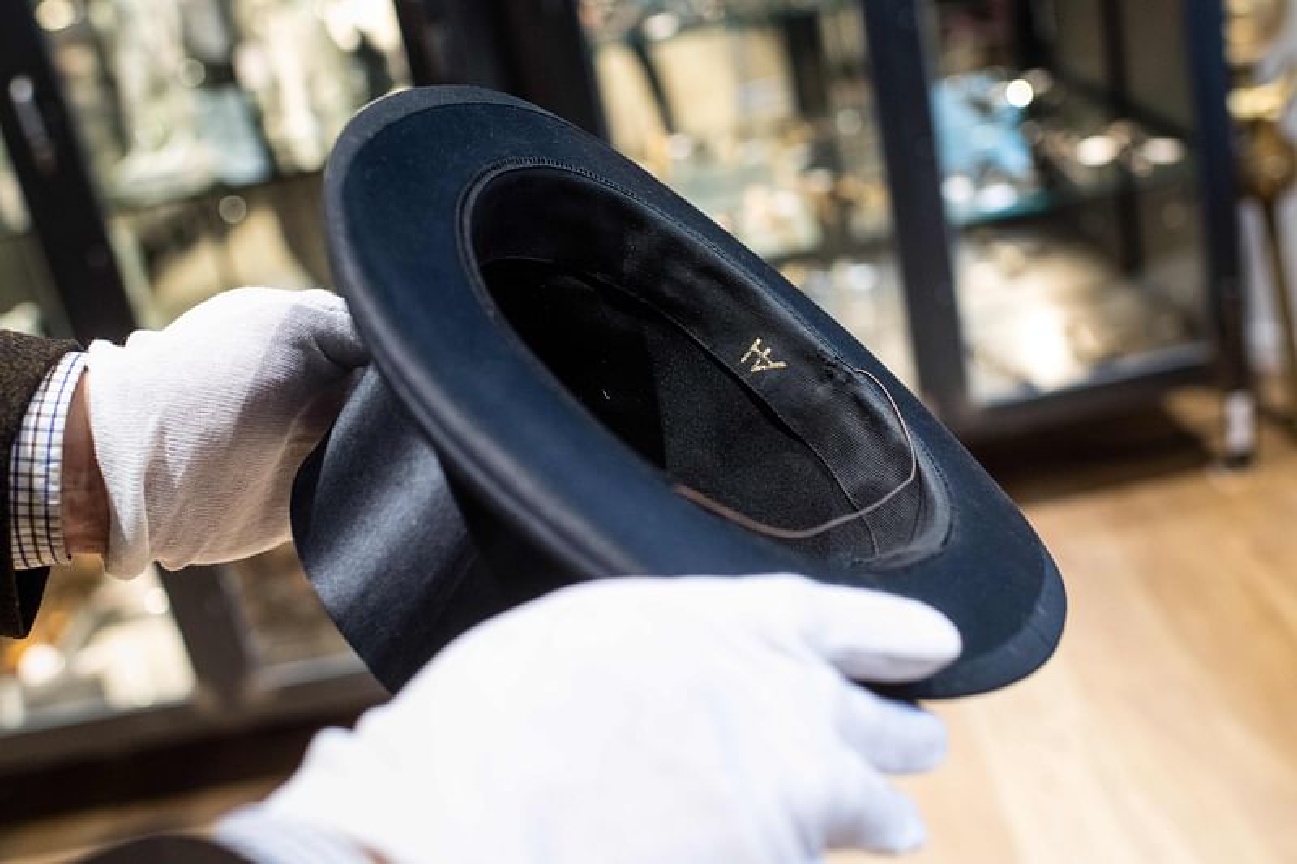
Prompt: What depth does the camera see the checkered shirt cuff at? Use cm.
Response: 70.2

Prompt: Checking: how far is pixel 122,461 from my camera right now? Use cm.
Response: 72.2

Prompt: How far off is the white glove at 216,422 from whoever took this picture? Use cm.
Response: 73.1

Prompt: Estimate the camera's range to pixel 816,503. Use cm.
Response: 69.5

Prompt: Tell me the distance from the camera to pixel 743,415. Use cm.
Response: 71.3

